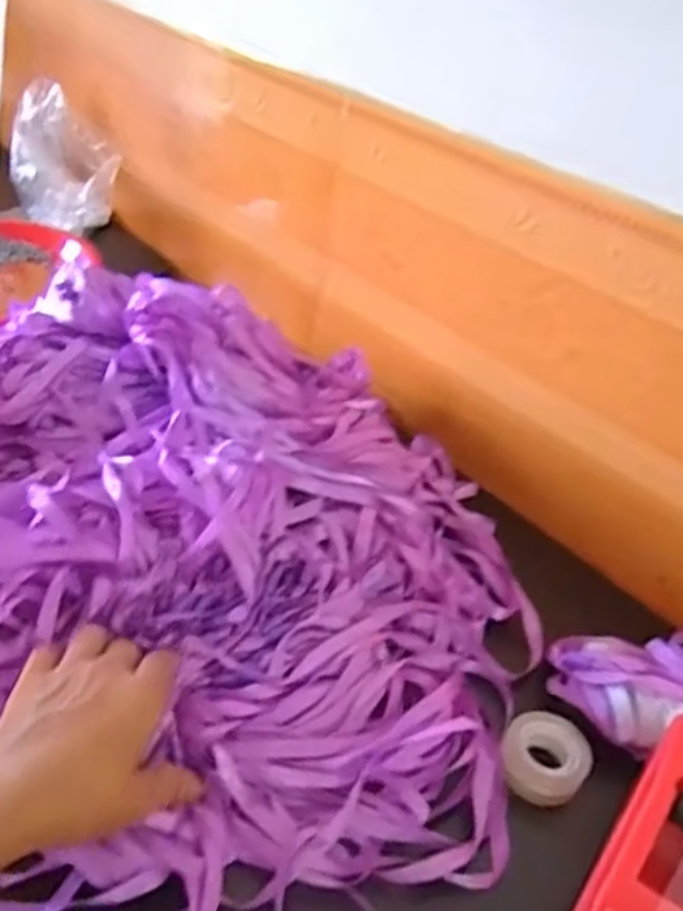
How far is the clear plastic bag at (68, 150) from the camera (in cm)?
101.1
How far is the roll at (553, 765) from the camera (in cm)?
50.3
